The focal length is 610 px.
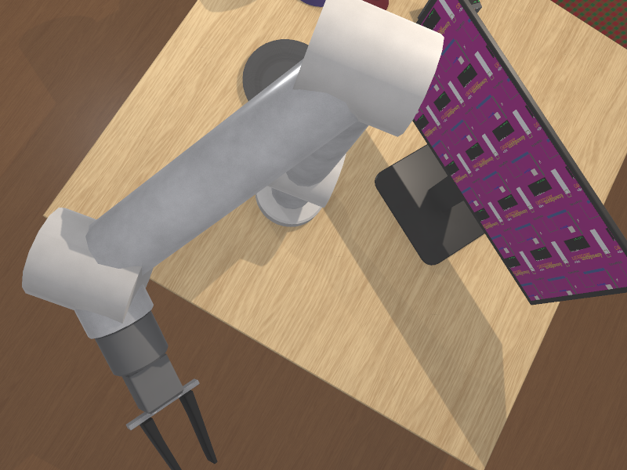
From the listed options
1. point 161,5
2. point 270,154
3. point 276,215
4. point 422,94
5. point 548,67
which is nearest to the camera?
point 422,94

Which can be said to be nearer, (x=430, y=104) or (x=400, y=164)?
(x=430, y=104)

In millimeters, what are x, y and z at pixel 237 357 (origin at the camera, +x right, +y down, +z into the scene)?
(-238, 387, 1917)

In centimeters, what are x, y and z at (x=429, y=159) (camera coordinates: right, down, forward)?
(24.1, -15.7, 125.9)

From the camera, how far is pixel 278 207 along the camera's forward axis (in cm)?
116.0

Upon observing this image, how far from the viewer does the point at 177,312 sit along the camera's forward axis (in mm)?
1910

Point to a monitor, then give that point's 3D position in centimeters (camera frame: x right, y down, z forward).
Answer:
(499, 175), at (29.9, -9.6, 97.6)

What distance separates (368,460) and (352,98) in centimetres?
161.7

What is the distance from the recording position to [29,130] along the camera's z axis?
1933 mm

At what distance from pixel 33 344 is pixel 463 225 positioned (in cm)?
132.8

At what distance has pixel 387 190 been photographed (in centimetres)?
123.1

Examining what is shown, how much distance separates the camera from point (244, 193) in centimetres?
61.5

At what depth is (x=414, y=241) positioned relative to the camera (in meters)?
1.22

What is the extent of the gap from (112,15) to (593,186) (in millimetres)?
1607

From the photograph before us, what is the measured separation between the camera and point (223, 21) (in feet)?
4.09

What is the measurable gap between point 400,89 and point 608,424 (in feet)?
6.47

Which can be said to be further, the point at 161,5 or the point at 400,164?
the point at 161,5

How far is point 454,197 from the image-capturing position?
1164mm
